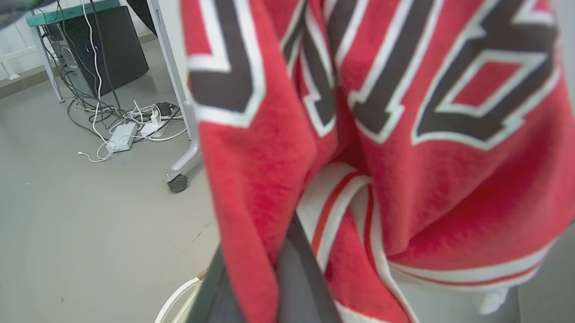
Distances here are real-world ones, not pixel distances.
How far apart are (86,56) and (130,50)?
0.42m

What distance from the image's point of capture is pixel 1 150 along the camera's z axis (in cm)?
116.1

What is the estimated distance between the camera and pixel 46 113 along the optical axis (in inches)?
56.90

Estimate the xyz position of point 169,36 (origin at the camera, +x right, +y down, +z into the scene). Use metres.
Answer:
(-0.333, -0.355, 0.725)

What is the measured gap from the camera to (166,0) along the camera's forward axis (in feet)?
2.18

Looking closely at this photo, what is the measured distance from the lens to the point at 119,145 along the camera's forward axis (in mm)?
1074

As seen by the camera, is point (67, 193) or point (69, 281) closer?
point (69, 281)

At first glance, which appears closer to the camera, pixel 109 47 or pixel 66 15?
pixel 66 15

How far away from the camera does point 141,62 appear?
1827 millimetres

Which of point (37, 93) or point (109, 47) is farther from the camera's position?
point (37, 93)

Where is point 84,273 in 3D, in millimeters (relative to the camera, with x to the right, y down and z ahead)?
(-525, 291, 619)

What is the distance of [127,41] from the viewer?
166.7cm

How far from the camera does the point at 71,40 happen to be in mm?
1203

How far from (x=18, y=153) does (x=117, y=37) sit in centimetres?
89.8

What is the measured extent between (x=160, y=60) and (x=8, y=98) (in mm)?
1161

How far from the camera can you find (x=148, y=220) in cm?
75.7

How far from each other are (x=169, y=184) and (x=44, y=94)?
170.0 centimetres
